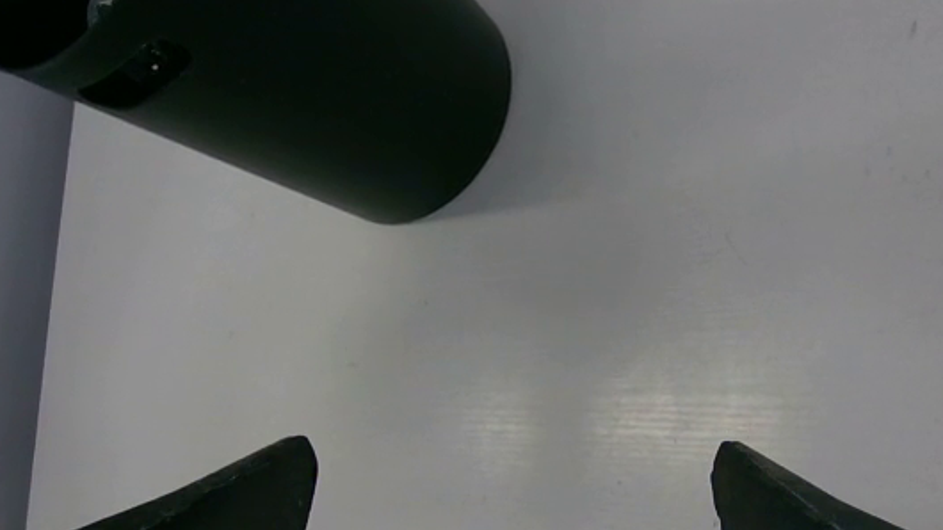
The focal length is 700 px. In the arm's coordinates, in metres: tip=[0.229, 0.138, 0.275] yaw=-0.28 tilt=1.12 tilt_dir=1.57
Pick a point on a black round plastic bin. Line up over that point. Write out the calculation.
Black round plastic bin: at (340, 72)
Where the gripper would land: (773, 479)
Error right in the picture: about -0.172 m
Error up in the picture: about 0.207 m
Picture right, in the arm's axes = (cos(yaw), sin(yaw)) = (cos(-0.28), sin(-0.28)) = (0.961, -0.276)
Picture up, in the arm's axes = (-sin(yaw), cos(yaw)) = (0.276, 0.961)
Move = error right * picture right + error up * picture up = -0.172 * (0.961, -0.276) + 0.207 * (0.276, 0.961) = (-0.108, 0.246) m
New position = tip + move = (0.229, 0.138) + (-0.108, 0.246) = (0.121, 0.384) m
Distance to move = sqrt((-0.108)^2 + 0.246^2) = 0.269 m
Lined up before the move (within 0.02 m)? 0.269 >= 0.02, so no
